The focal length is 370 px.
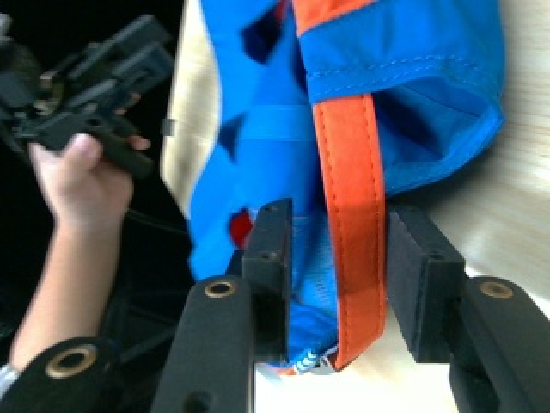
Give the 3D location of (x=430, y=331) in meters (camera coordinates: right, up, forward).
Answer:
(0.031, -0.025, 0.073)

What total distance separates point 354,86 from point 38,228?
4.195ft

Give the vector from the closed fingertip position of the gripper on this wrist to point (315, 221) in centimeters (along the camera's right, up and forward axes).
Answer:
(-0.4, 0.2, 1.4)

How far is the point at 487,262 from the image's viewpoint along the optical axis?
0.343 feet

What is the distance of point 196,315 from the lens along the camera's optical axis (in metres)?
0.06

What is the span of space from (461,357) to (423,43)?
7.8cm

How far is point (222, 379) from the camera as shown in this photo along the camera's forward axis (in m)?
0.05

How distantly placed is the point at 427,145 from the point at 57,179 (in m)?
0.31

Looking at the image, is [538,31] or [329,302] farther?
[329,302]

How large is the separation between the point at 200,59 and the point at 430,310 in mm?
368

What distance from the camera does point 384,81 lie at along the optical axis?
0.307ft

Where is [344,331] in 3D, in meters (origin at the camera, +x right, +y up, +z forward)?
(0.019, -0.034, 0.100)

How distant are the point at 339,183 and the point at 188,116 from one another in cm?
34.7

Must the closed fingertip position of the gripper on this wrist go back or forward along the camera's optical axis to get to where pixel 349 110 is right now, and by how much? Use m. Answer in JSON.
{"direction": "back", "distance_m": 0.023}

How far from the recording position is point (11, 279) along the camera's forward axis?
1.19m

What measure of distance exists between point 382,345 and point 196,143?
288mm

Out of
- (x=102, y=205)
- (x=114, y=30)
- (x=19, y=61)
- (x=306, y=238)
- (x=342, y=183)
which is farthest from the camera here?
(x=114, y=30)

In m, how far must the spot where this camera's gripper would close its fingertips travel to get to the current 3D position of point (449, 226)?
0.04

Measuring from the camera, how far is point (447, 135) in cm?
10.9

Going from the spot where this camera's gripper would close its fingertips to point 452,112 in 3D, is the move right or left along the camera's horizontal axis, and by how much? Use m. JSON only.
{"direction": "right", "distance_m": 0.034}

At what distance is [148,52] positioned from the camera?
11.24 inches

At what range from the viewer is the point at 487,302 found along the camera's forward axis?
0.201 ft

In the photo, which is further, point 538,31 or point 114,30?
point 114,30

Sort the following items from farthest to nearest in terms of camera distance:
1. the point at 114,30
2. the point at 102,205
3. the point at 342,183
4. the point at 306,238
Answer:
the point at 114,30, the point at 102,205, the point at 306,238, the point at 342,183

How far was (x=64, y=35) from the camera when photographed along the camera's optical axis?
965 mm

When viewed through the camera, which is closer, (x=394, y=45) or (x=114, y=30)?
(x=394, y=45)

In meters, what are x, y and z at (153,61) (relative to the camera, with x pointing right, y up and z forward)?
(-0.091, 0.110, 0.290)
